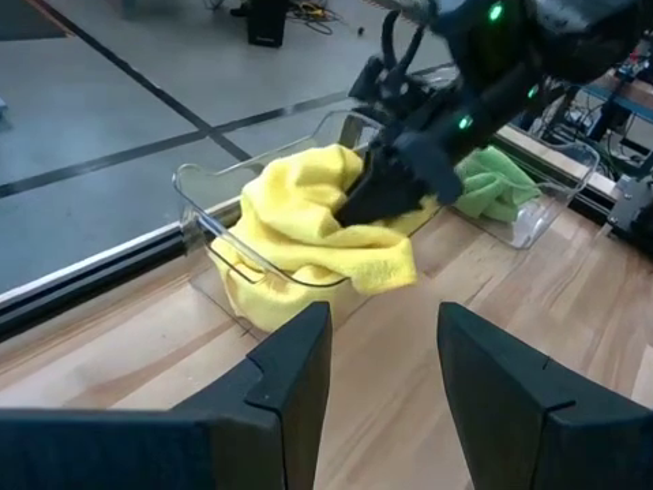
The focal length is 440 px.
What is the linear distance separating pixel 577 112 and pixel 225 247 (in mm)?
2992

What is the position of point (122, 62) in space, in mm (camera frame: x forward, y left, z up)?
(2659, 1203, 1078)

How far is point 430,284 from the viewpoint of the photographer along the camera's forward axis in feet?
1.586

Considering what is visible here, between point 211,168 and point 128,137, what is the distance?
1.414 ft

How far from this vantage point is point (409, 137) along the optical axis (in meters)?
0.283

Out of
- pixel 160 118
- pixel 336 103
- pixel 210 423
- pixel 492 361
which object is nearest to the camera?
pixel 210 423

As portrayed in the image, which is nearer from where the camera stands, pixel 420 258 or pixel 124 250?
pixel 124 250

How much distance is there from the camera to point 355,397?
364 millimetres

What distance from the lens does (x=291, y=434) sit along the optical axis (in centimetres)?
6.3

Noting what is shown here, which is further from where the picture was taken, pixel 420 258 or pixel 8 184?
pixel 8 184

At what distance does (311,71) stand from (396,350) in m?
3.122

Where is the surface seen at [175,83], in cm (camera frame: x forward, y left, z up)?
(260.7, 87.4, 93.4)

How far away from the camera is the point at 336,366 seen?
1.255 feet

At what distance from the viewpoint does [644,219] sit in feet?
2.022

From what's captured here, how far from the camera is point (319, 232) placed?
1.076ft

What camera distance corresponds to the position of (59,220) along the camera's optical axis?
5.332 ft

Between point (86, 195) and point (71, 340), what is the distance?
63.04 inches

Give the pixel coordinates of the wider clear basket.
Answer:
(205, 223)
